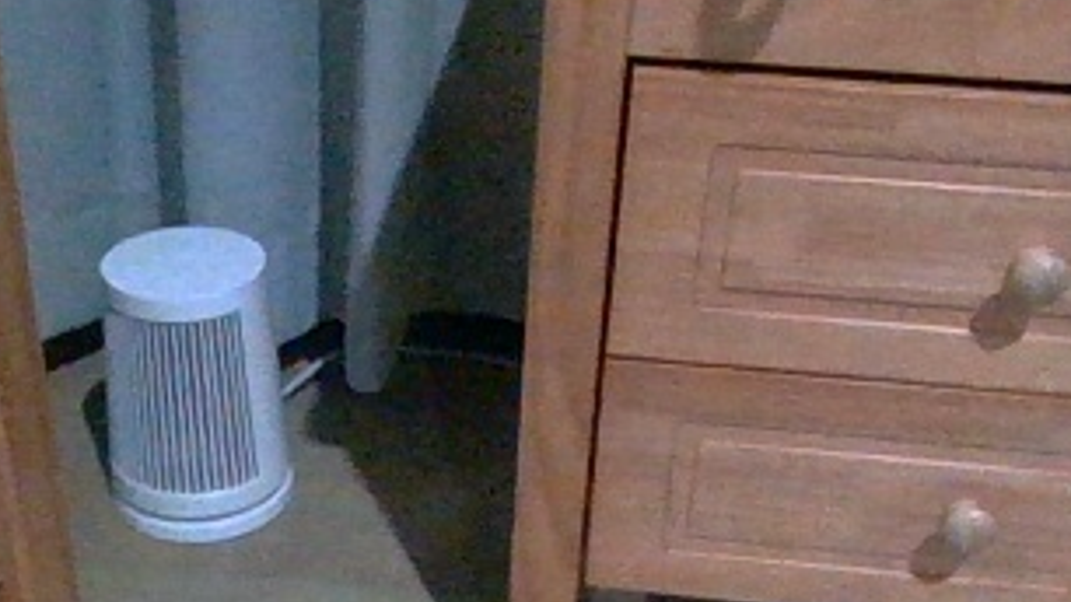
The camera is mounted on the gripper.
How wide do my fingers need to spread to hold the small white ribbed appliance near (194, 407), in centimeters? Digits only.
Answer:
11.4
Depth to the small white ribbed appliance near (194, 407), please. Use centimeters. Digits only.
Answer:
93.8
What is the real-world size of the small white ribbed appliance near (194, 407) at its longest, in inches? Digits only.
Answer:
8.6
